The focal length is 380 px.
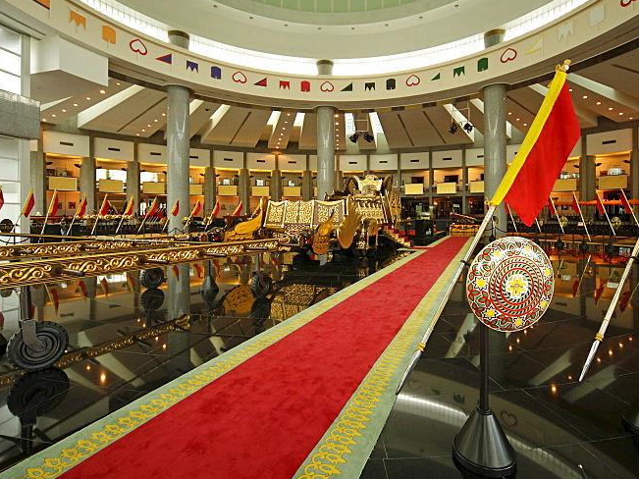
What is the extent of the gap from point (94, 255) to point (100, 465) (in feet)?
5.40

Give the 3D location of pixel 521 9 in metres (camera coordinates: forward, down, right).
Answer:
(13.35, -8.69, 7.64)

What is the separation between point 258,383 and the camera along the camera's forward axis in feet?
8.38

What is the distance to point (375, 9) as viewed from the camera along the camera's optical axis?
55.7 feet

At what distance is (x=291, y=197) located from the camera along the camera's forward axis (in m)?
29.6

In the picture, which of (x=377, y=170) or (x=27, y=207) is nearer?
(x=27, y=207)

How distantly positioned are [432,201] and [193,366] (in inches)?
1097

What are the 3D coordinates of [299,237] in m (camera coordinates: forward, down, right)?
(8.79, -0.10, -0.42)

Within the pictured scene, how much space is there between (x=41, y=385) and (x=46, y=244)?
241 cm

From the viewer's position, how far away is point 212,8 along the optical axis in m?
15.7

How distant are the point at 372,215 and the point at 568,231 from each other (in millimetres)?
11504

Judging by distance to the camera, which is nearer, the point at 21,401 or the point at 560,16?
the point at 21,401

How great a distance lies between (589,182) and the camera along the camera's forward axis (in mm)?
21252

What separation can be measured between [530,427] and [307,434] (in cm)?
114

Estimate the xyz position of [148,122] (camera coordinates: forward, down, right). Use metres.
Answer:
(23.11, -7.19, -10.22)

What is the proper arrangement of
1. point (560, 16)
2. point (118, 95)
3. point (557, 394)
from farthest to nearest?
point (118, 95) → point (560, 16) → point (557, 394)

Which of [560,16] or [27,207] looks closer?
[27,207]

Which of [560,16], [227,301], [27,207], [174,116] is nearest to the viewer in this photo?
[227,301]

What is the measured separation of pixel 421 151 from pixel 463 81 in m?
14.3

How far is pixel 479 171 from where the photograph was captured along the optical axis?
28069mm

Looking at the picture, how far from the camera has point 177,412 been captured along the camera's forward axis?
2.20m

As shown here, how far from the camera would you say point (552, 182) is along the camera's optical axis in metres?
1.75

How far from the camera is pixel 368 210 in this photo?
9.72 meters
